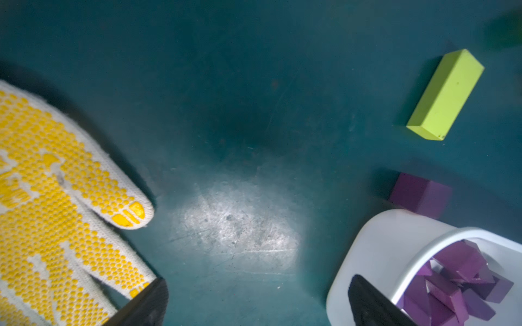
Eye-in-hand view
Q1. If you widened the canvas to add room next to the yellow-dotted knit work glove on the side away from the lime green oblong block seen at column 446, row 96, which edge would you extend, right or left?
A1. Left

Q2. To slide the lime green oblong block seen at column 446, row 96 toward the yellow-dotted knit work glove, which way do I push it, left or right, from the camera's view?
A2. Left

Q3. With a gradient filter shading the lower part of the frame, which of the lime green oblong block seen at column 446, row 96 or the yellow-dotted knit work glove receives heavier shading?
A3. The yellow-dotted knit work glove

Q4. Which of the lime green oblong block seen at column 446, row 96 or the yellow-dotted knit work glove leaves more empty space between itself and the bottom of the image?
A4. The lime green oblong block

